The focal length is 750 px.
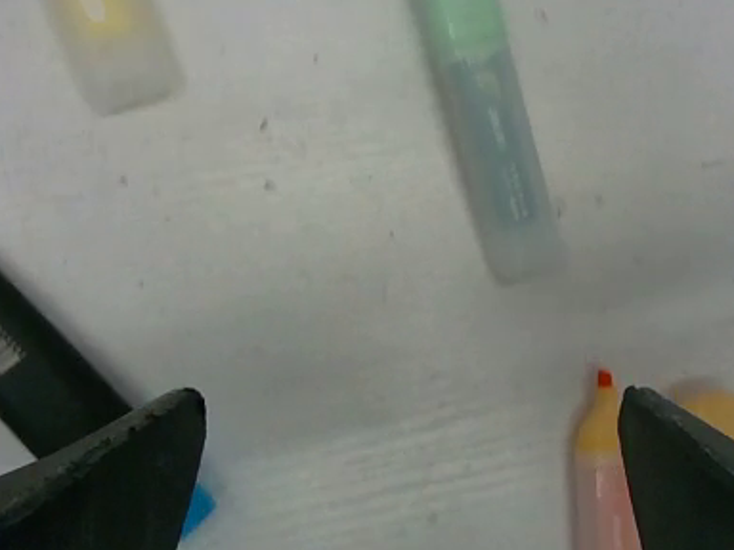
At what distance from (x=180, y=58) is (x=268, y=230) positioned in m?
0.057

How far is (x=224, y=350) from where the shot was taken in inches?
9.20

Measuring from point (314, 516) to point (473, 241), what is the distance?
0.102 metres

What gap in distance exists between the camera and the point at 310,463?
0.237 meters

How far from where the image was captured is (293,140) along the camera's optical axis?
23.7cm

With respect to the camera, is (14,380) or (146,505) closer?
(146,505)

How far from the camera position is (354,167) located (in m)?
0.240

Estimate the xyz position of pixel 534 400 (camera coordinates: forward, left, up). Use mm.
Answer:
(249, -57, -43)

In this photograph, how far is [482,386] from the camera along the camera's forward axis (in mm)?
246

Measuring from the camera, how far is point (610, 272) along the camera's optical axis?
0.831 ft

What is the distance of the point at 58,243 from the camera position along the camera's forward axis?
8.94 inches

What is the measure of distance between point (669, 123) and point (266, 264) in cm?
15.0

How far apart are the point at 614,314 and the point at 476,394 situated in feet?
0.187

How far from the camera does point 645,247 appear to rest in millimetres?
255

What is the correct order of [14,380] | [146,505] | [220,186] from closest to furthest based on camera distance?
1. [146,505]
2. [14,380]
3. [220,186]

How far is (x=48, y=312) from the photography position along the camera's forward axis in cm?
22.7

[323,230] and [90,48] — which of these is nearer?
[90,48]

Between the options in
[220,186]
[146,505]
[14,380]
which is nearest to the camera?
[146,505]

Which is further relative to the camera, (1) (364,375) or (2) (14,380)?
(1) (364,375)

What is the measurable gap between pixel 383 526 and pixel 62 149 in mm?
150

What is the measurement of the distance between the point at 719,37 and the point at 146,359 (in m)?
0.227

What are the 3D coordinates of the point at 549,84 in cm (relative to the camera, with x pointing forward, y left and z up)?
(25.0, -6.3, 6.5)

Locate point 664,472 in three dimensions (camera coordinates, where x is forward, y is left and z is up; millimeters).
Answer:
(115, -48, -32)
